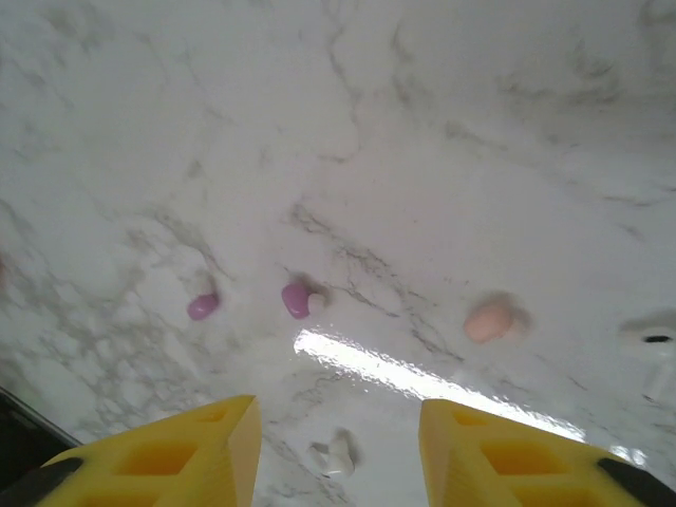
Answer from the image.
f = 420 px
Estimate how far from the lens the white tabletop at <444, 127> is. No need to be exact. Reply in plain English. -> Relative to the camera, the white tabletop at <444, 127> sits at a depth of 198 mm.
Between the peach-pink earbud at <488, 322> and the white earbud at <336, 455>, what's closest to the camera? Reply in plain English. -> For the peach-pink earbud at <488, 322> versus the white earbud at <336, 455>, closer to the camera is the peach-pink earbud.
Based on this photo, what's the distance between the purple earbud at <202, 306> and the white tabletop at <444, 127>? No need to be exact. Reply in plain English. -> The purple earbud at <202, 306> and the white tabletop at <444, 127> sit about 187 mm from each other.
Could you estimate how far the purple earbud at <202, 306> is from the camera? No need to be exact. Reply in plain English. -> Along the camera's viewing axis, the purple earbud at <202, 306> is 277 mm out.
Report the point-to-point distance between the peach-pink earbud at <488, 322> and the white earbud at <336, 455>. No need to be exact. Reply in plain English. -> Between the peach-pink earbud at <488, 322> and the white earbud at <336, 455>, the distance is 132 mm.
